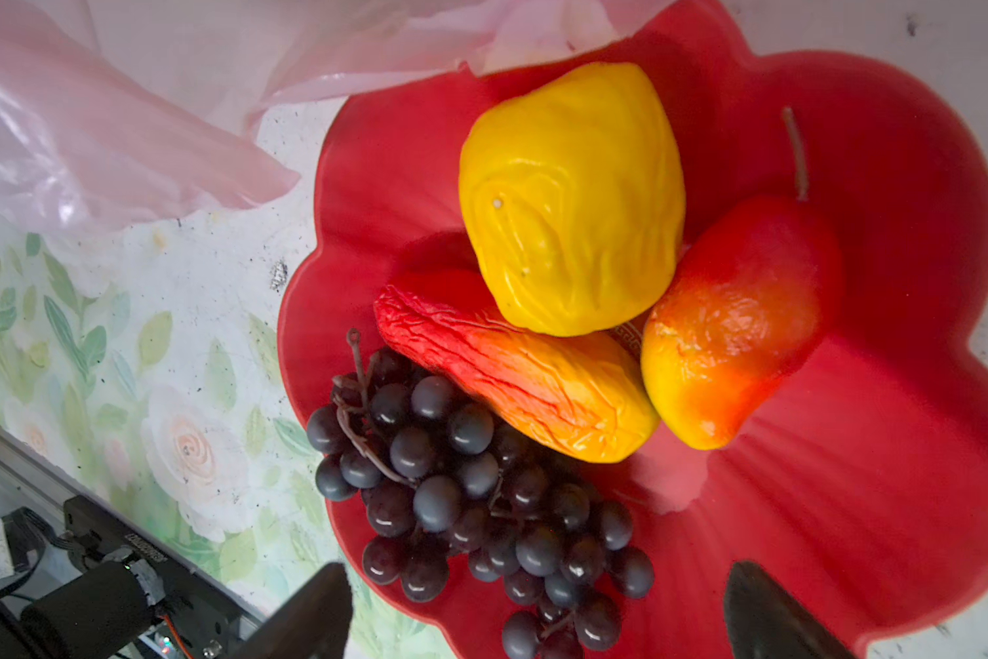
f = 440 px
Q1. Distance between end-effector fingertips and the yellow lumpy fruit seen at (569, 198)?
A1. 3.3 in

Q2. Distance between end-effector fingertips and the red-orange stemmed fruit seen at (738, 320)?
A2. 3.3 in

Q3. Distance between end-effector fingertips and the red plate seen at (876, 463)?
A3. 4.6 in

Q4. Distance between end-effector fingertips and the wrinkled red-orange fruit seen at (513, 388)?
A4. 3.0 in

